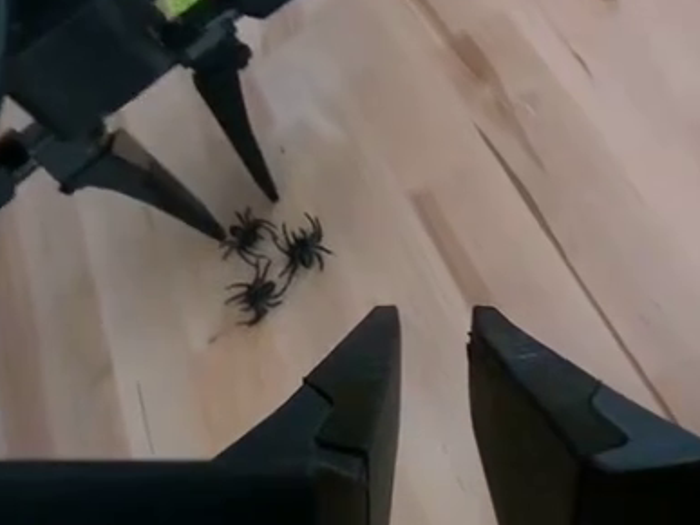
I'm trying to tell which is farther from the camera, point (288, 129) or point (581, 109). Point (288, 129)
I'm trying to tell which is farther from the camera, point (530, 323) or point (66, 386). Point (66, 386)
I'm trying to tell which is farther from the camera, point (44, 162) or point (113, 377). Point (113, 377)
